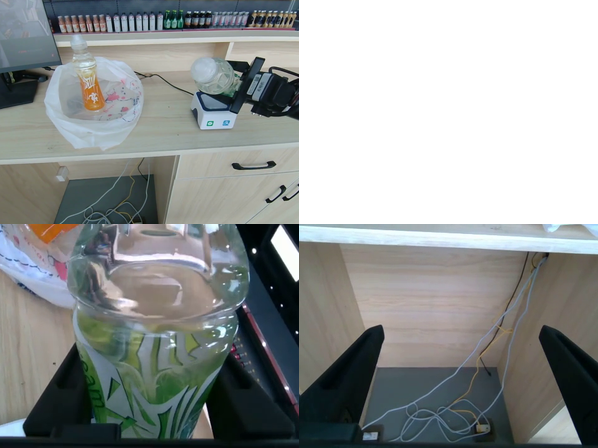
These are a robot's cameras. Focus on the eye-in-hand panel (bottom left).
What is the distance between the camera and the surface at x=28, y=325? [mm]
263 millimetres
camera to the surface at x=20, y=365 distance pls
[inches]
8.9 inches
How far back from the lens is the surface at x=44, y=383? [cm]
25.1 centimetres
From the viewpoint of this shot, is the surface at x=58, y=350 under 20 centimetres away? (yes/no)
No
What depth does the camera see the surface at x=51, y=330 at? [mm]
306 millimetres
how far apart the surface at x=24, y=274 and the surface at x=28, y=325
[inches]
2.7 inches
